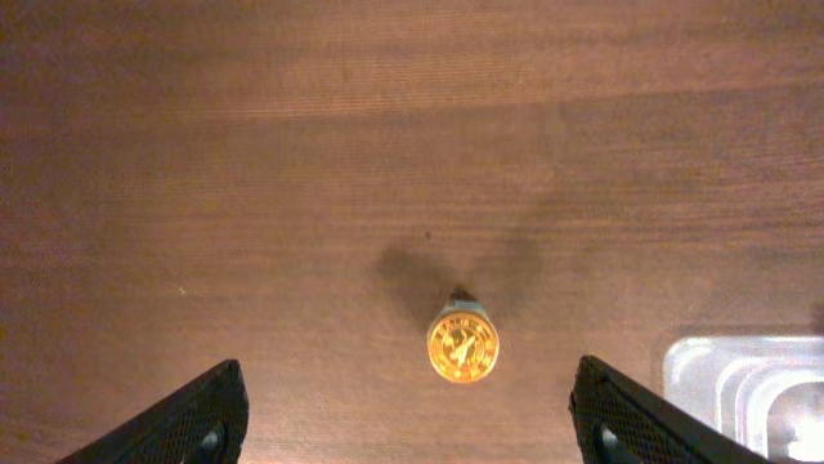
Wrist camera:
> Panning which way, left or right, would carry the container at [740, 380] out of view before it ever reaches the centre?
left
> Suppose two copies of the container at [740, 380] slid sideways at the same speed in opposite directions. Which way, right or left, is the one that exits the photo last going?
left
